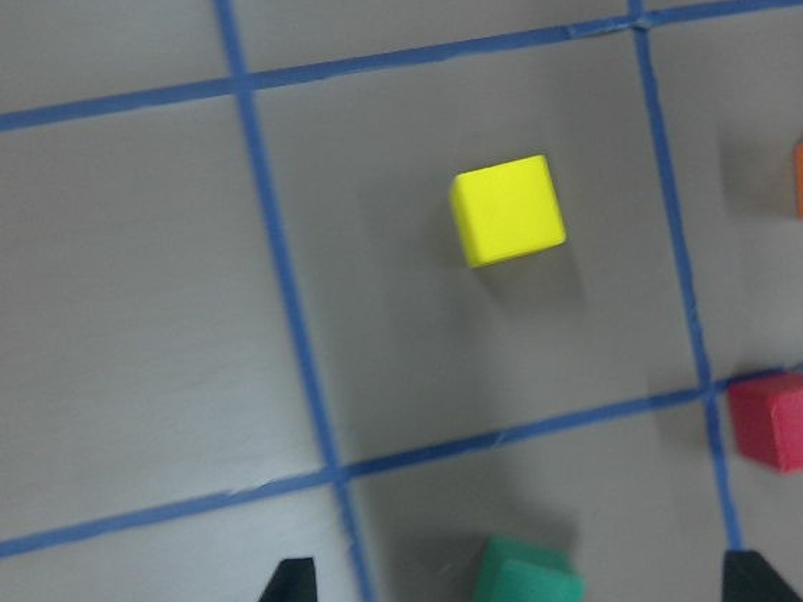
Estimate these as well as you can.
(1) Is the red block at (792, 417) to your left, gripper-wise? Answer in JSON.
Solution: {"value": false}
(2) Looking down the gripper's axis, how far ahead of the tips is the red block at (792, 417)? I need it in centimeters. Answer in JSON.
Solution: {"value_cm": 22.2}
